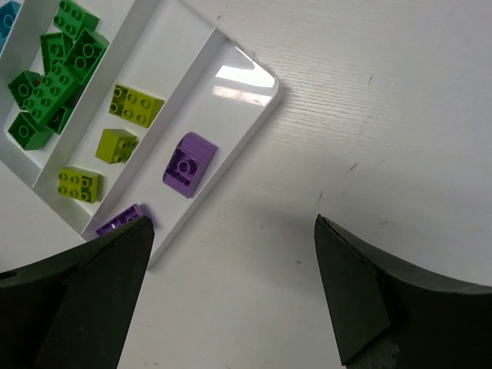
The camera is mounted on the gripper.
**Question:** can u tell if the small green brick located at [31, 136] is left or right of gripper
**Answer:** Left

**Question:** Tell me the distance between the camera and the small green brick located at [31, 136]. Measure in inches.
**Answer:** 14 inches

**Question:** After going 7 inches forward, am I still short of the purple brick located at [194, 154]? Answer yes or no.
**Answer:** No

**Question:** Is the gripper going to be short of the green lego located at [117, 144] even after moving 7 inches in the direction it points? Answer yes or no.
**Answer:** No

**Question:** does the gripper need to shift left to line up with the green lego located at [117, 144]
Answer yes or no.
**Answer:** Yes

